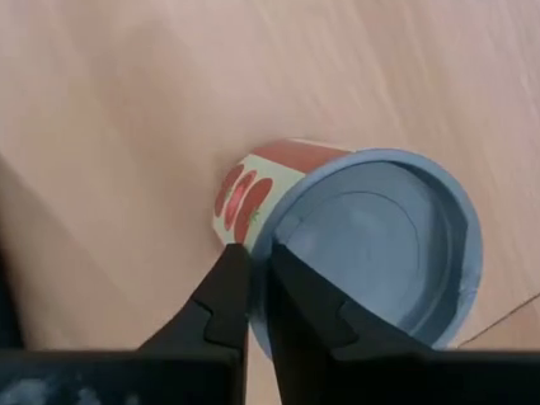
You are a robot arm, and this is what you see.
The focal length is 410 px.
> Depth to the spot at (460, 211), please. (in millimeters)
about 116 millimetres
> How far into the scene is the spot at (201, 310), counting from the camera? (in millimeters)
about 66 millimetres
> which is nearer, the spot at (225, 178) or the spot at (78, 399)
the spot at (78, 399)
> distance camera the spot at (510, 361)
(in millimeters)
about 37 millimetres
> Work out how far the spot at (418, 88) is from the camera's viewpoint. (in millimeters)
about 165 millimetres
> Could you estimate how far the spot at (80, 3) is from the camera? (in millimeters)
about 123 millimetres
